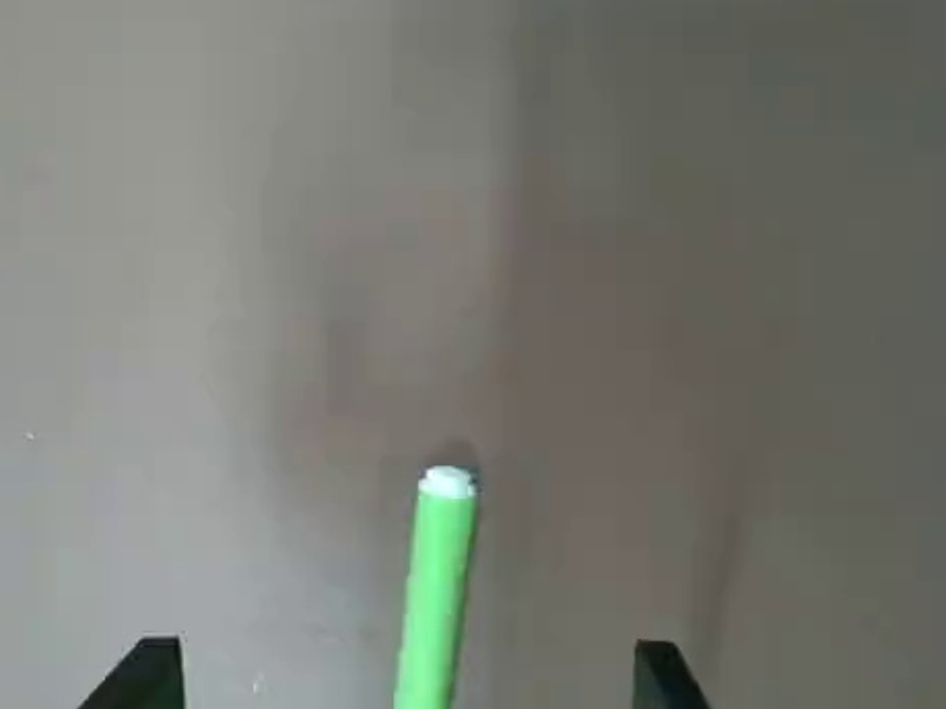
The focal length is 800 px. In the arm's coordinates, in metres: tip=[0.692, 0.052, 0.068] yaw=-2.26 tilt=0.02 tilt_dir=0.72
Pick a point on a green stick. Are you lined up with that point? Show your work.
Green stick: at (431, 650)
Going straight down, the gripper lands at: (426, 580)
Gap right in the image ≈ 0.000 m
Gap up in the image ≈ -0.019 m
Image right, in the arm's axes = (cos(yaw), sin(yaw)) = (cos(-2.26), sin(-2.26)) = (-0.636, -0.772)
Image up, in the arm's axes = (-sin(yaw), cos(yaw)) = (0.772, -0.636)
Move = gap right × image right + gap up × image up = 0.000 × (-0.636, -0.772) + (-0.019) × (0.772, -0.636) = (-0.015, 0.012) m
New position = tip + move = (0.692, 0.052) + (-0.015, 0.012) = (0.677, 0.064) m
Length of the move = √((-0.015)² + 0.012²) = 0.019 m
Lined up (within 0.02 m)? 0.019 < 0.02, so yes
